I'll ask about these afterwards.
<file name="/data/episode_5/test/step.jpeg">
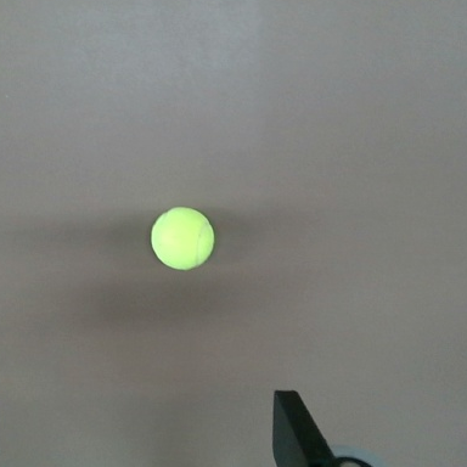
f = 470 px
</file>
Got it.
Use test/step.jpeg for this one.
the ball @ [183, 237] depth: 48.0 cm
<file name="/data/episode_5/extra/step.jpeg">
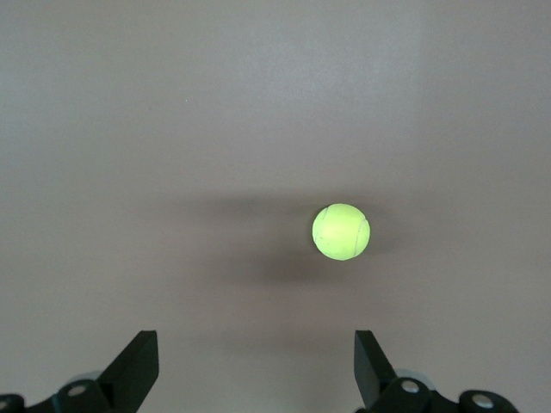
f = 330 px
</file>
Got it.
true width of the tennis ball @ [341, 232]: 6.5 cm
